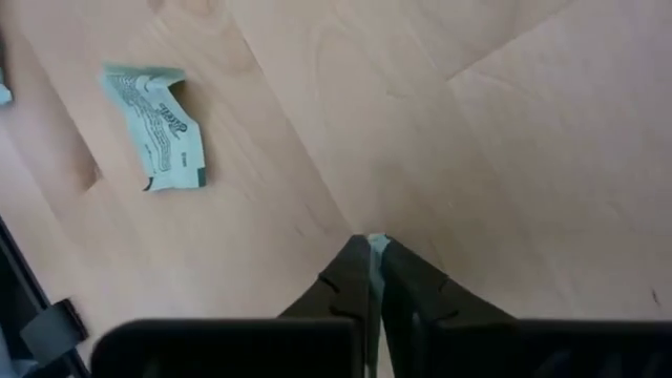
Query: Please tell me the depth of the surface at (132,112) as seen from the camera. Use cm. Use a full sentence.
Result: The camera is separated from the surface at (132,112) by 12.1 cm.
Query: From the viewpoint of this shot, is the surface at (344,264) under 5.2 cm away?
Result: No
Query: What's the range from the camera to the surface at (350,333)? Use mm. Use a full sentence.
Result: The surface at (350,333) has a depth from the camera of 34 mm.
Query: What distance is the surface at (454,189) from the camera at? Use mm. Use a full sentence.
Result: The z-distance from the camera to the surface at (454,189) is 94 mm.
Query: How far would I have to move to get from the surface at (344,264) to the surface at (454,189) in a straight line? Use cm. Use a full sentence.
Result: Taking depth into account, the surface at (344,264) and the surface at (454,189) are 3.7 cm apart.
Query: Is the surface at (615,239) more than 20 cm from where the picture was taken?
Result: No
